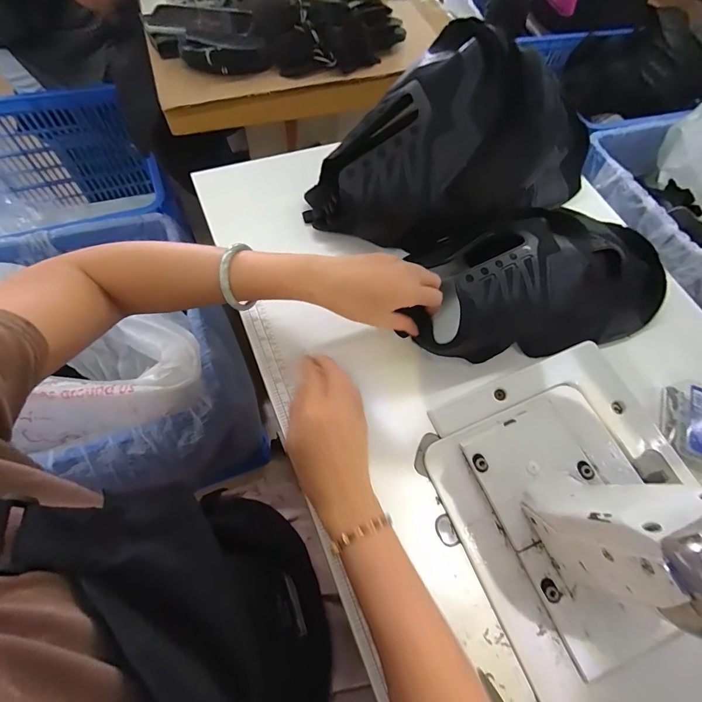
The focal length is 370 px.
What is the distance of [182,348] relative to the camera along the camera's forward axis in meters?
0.48

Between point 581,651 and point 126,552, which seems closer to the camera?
point 126,552

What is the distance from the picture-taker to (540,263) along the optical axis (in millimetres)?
390

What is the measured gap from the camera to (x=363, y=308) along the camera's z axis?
33.2 centimetres

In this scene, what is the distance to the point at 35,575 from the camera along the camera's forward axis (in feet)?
0.61

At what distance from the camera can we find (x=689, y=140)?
87.2 centimetres

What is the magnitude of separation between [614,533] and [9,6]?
1.24 meters

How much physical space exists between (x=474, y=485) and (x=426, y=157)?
0.33 metres

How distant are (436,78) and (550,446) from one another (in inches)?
14.68

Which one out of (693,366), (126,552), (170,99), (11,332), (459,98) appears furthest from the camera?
(170,99)

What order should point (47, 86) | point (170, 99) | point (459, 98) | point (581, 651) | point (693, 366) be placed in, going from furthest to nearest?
point (47, 86) > point (170, 99) > point (693, 366) > point (459, 98) > point (581, 651)

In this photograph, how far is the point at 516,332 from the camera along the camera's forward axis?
395 millimetres

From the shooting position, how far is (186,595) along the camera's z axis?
0.24 m

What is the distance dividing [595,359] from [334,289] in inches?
11.44

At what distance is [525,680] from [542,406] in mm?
228

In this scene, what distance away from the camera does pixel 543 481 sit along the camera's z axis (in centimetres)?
33.6

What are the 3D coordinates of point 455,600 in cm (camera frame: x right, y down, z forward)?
(8.9, 21.3, 31.3)

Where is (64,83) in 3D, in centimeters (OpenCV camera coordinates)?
(-63.2, -59.0, 81.0)

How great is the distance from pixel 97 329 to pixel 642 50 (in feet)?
4.98

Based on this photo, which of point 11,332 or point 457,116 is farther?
point 457,116

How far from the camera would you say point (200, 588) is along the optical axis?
10.44 inches

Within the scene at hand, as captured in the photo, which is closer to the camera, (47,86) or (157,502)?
(157,502)

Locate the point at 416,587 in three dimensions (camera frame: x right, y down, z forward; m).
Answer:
(0.048, 0.173, 0.270)
